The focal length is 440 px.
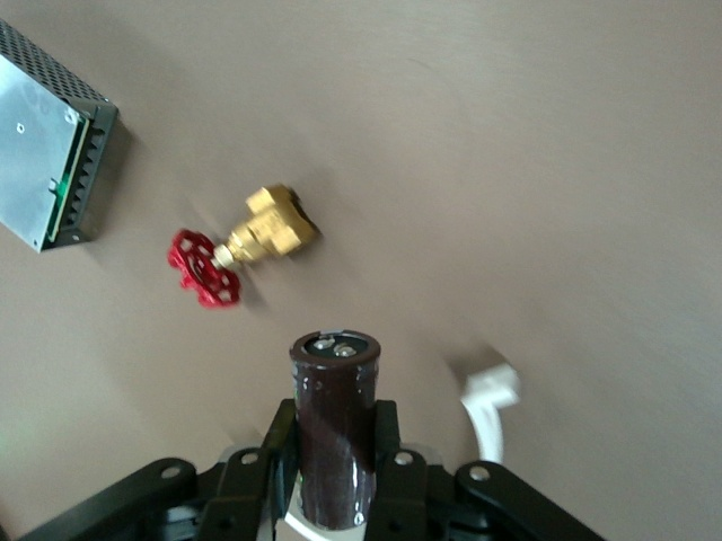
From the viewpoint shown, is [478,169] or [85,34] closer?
[478,169]

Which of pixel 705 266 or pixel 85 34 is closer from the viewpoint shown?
pixel 705 266

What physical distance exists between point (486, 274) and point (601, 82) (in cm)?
10.2

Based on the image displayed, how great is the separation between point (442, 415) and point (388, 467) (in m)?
0.153

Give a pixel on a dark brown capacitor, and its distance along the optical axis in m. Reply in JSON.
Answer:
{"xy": [336, 428], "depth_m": 0.134}

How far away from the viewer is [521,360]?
0.772 feet

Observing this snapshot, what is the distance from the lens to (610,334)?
218mm

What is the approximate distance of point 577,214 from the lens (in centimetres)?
20.9

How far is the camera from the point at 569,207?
8.24 inches

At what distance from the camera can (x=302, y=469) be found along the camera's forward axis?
14.5 centimetres

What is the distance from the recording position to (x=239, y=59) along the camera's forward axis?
24.0 cm

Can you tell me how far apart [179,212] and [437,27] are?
185 millimetres

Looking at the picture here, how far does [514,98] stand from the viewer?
0.204 m

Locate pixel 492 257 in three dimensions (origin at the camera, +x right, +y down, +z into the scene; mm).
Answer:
(66, -9, 226)

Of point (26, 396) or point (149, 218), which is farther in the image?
point (26, 396)

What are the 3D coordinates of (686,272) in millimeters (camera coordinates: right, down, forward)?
(149, -1, 201)

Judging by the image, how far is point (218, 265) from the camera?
0.818ft
